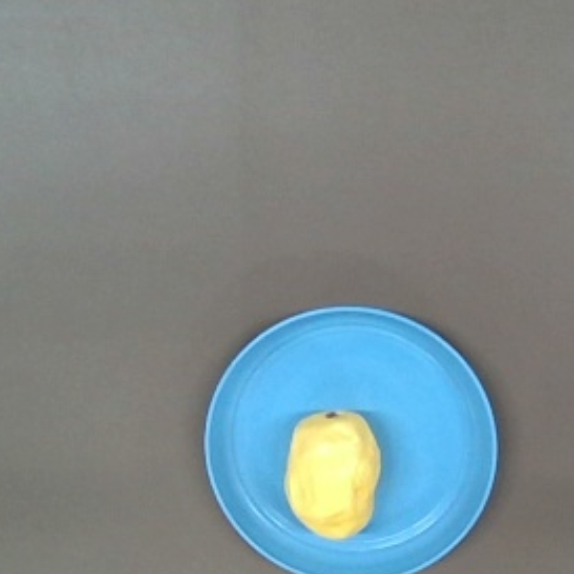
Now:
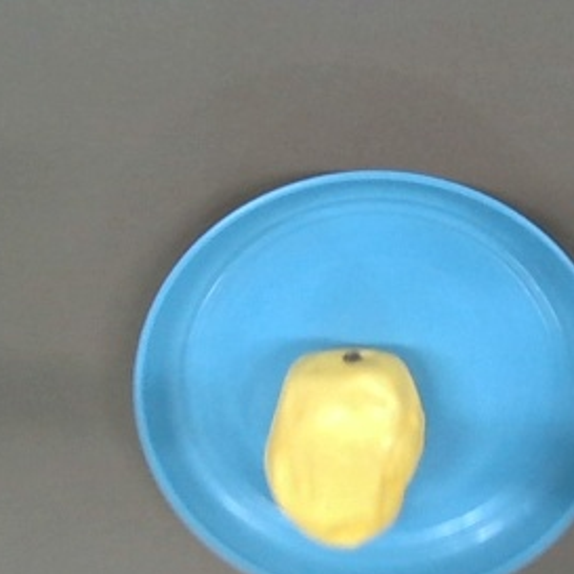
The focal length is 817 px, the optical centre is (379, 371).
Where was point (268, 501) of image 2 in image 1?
[287, 515]
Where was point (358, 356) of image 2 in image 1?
[335, 414]
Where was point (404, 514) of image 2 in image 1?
[374, 519]
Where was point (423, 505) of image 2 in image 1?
[387, 515]
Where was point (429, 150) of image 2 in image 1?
[374, 296]
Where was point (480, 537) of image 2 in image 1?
[424, 537]
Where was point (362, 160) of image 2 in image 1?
[335, 303]
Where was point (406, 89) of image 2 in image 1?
[358, 263]
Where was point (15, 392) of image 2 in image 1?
[130, 453]
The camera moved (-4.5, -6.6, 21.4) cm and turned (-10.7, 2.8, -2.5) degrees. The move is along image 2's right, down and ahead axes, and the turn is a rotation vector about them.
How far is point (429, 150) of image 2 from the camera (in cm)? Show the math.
Match in image 1: (374, 296)
Lens distortion: small
With the camera's turn undone = (374, 296) rotated by (10.7, -2.8, 2.5) degrees = (340, 136)
Disparity in x = 340 − 429 = -89 px
Pixels from centre = 340 − 379 = -39 px
Depth = (focal length × move right − pixels from centre × move ahead) ÷ disparity = (817 × (-4.5) − (-39) × 21.4) ÷ (-89) = (-3676.5 − (-834.6)) ÷ (-89) = -2841.9 ÷ (-89) = 31.9 cm
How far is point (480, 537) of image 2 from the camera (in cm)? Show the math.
Match in image 1: (424, 537)
Lens distortion: small
With the camera's turn undone = (424, 537) rotated by (10.7, -2.8, 2.5) degrees = (380, 383)
Disparity in y = 383 − 537 = -154 px
Pixels from centre = 383 − 371 = 12 px
Depth = (focal length × move down − pixels from centre × move ahead) ÷ disparity = (817 × (-6.6) − 12 × 21.4) ÷ (-154) = (-5392.2 − 256.8) ÷ (-154) = -5649 ÷ (-154) = 36.7 cm
